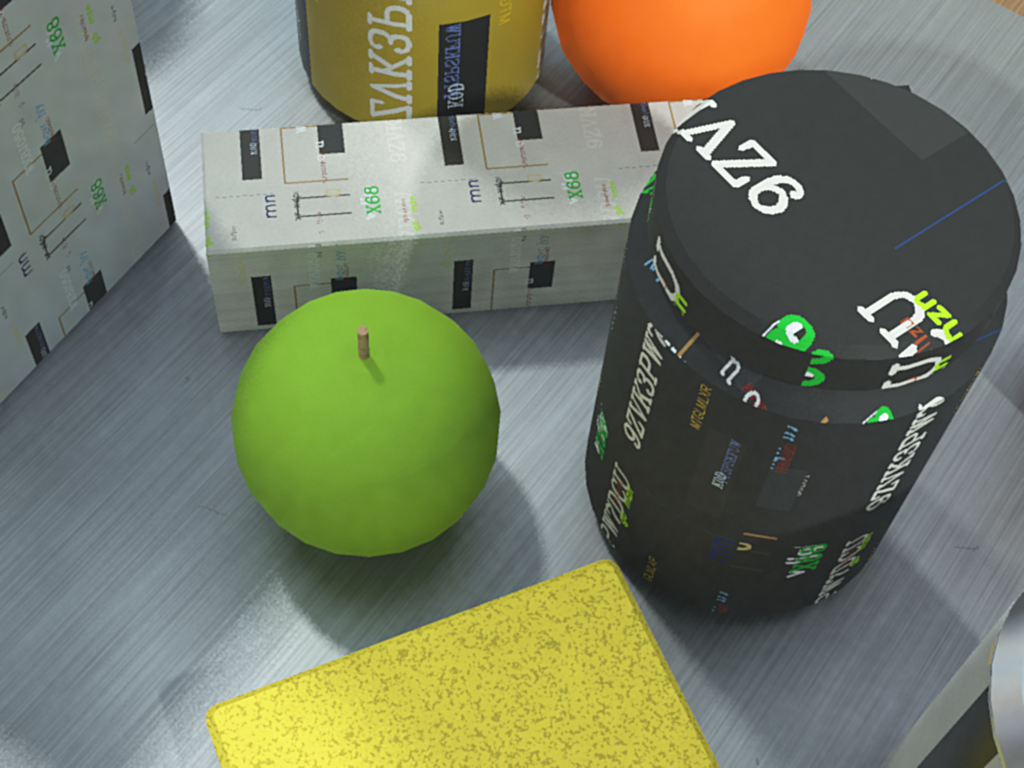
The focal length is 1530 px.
Operator: please estimate depth for the jar at (793, 334)
[cm]
Robot: approximately 28.6 centimeters
Operator: Is the jar at (793, 334)'s width under 13 centimeters? Reply YES or NO.
Robot: YES
Operator: Okay, and how long is the jar at (793, 334)? [cm]
Robot: approximately 13.4 centimeters
